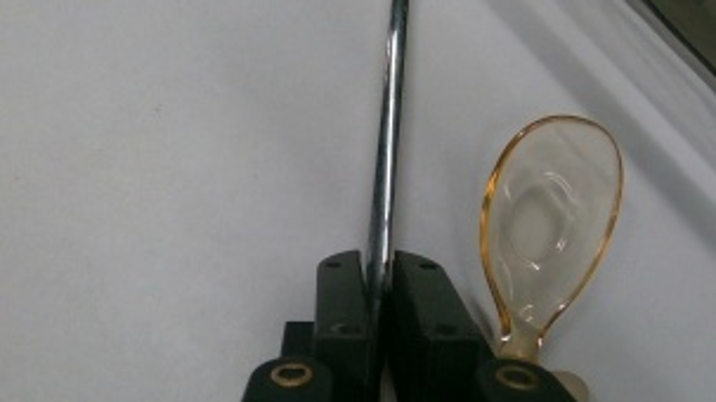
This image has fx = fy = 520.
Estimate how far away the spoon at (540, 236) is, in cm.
11.9
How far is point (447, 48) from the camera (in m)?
0.13
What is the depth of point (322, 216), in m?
0.12
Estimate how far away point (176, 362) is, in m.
0.11
